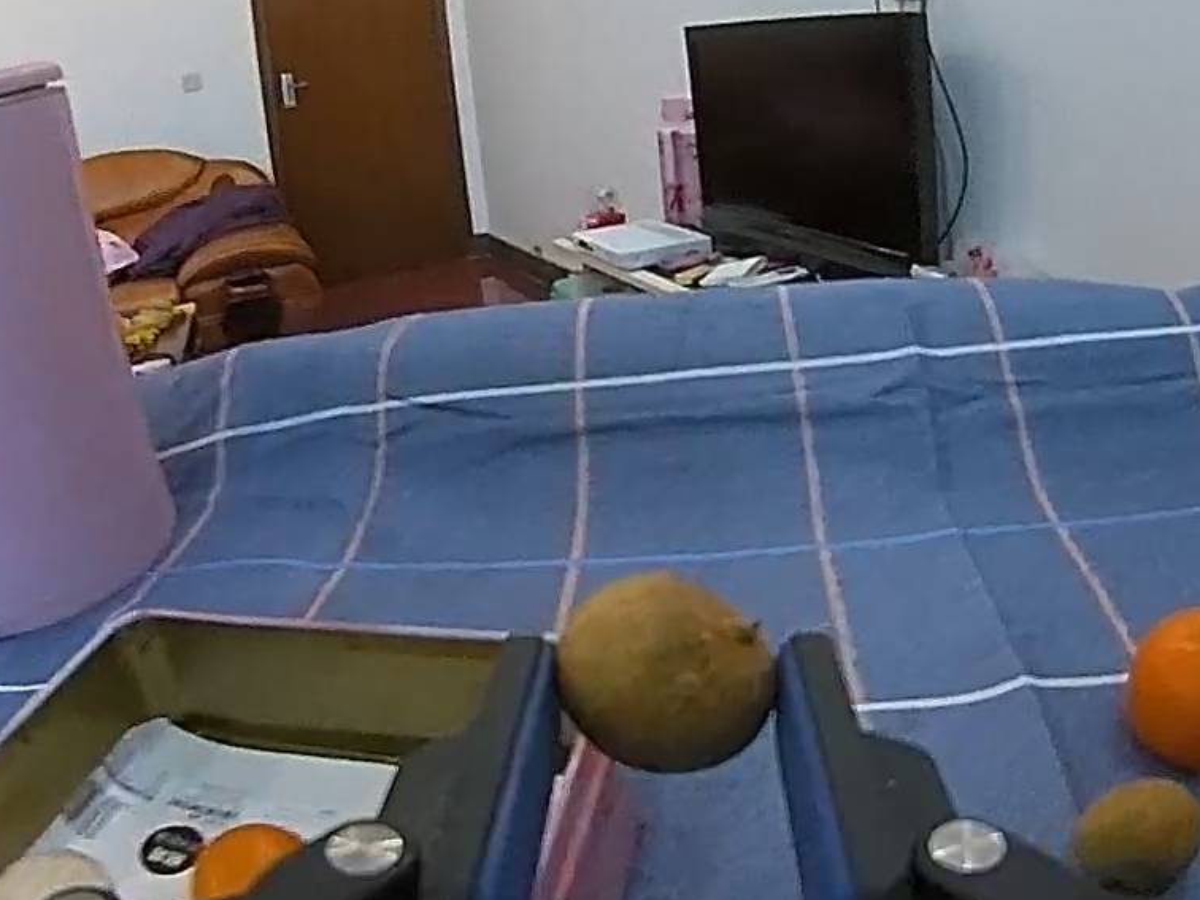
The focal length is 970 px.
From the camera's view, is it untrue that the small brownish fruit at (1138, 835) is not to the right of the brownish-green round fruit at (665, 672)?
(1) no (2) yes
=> 2
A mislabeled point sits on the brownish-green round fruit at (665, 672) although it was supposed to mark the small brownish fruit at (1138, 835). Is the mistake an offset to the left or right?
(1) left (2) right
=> 1
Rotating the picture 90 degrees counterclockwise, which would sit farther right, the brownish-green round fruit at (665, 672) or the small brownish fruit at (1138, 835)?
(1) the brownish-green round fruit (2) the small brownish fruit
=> 2
